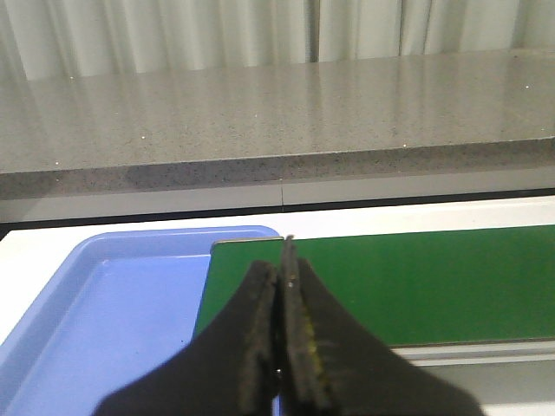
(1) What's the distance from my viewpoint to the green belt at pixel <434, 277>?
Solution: Estimated at 39.0 cm.
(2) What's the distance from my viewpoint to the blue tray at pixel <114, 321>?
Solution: Estimated at 45.8 cm.
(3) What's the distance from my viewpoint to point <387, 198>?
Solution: Estimated at 63.8 cm.
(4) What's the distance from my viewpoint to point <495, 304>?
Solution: Estimated at 35.5 cm.
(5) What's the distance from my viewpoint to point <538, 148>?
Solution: Estimated at 59.4 cm.
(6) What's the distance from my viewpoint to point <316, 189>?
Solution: Estimated at 62.9 cm.
